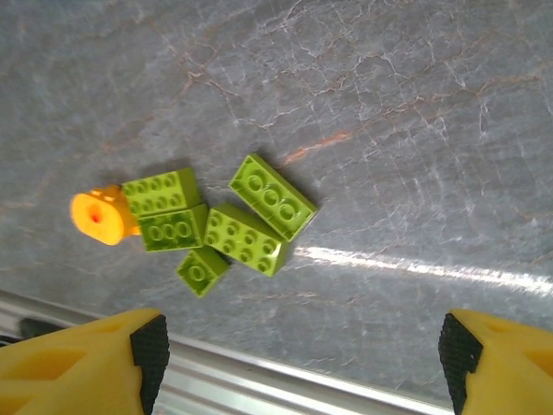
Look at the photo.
Operator: Suppose a gust pushed the aluminium rail near [280, 381] leftward in the camera's view. Would that bring it nearer to the round orange lego near [100, 217] side to side?
[A] yes
[B] no
Robot: [A] yes
Operator: If the image gets a direction arrow showing which way the gripper must move to reach the green legos near [244, 237], does it point left or right?
[A] left
[B] right
Robot: [A] left
Operator: If the photo were a map with north at the top, would the green legos near [244, 237] be south of the aluminium rail near [280, 381]?
[A] no
[B] yes
Robot: [A] no
Operator: If objects were handed over in order from the top of the image to the bottom, which of the aluminium rail near [280, 381] or the round orange lego near [100, 217] would be handed over first?
[A] the round orange lego
[B] the aluminium rail
Robot: [A] the round orange lego
Operator: In pixel coordinates, is x of the aluminium rail near [280, 381] minus x of the round orange lego near [100, 217] negative or positive?
[A] negative
[B] positive
Robot: [B] positive
Operator: To bring the green legos near [244, 237] and the gripper together by moving only the green legos near [244, 237], which way should it go in the camera view: left or right?
[A] left
[B] right
Robot: [B] right
